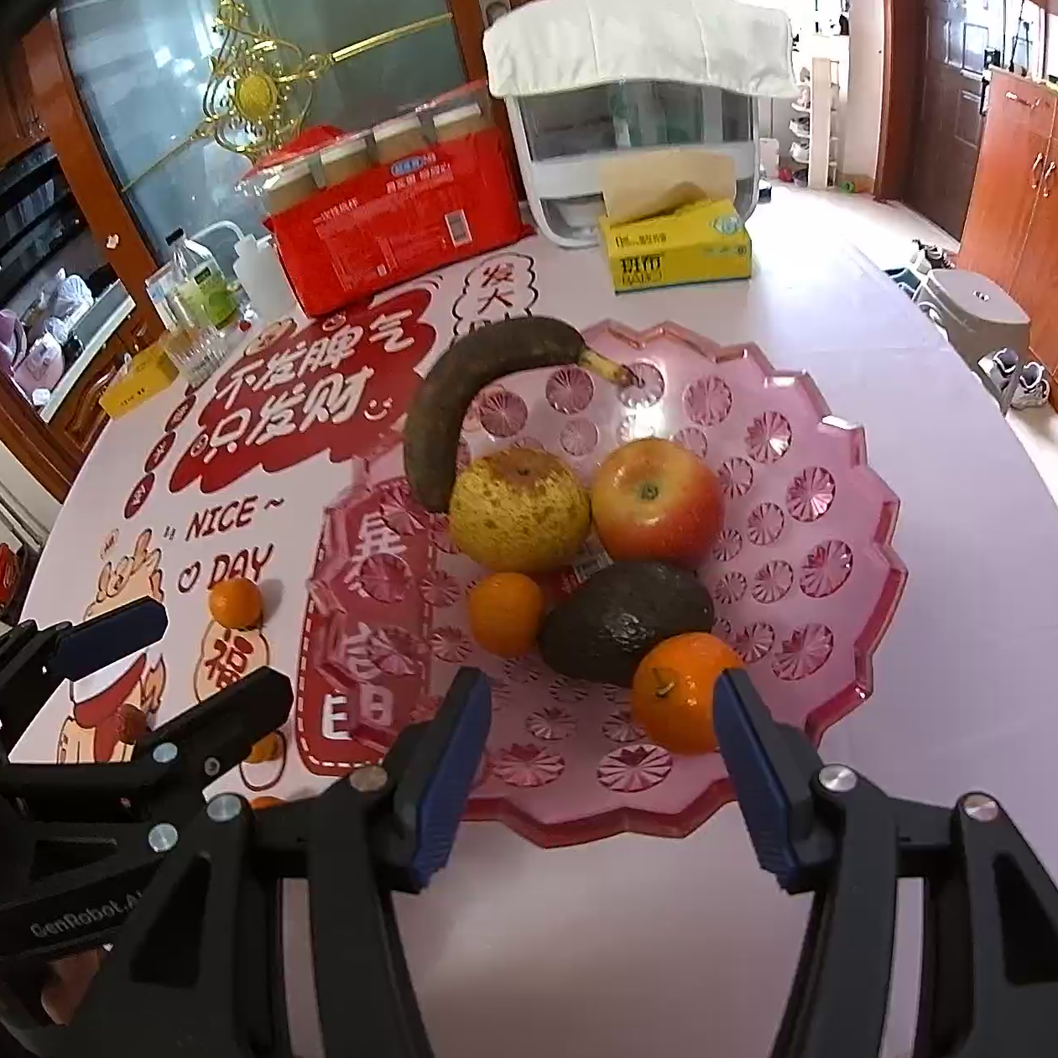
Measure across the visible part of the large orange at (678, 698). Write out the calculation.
Physical span ~ 4.3 cm
Edges: (664, 746), (700, 632)
Span in the image = sqrt((700 - 664)**2 + (746 - 632)**2) = 120 px
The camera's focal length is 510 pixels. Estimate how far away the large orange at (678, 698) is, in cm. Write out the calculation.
Depth = focal length * physical span / span in the image = 510 * 4.3 / 120 = 18.3 cm
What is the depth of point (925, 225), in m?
1.981
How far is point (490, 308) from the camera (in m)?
0.458
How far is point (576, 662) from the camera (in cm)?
22.0
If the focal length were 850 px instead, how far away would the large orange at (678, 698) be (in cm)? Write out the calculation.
Depth = focal length * physical span / span in the image = 850 * 4.3 / 120 = 30.5 cm
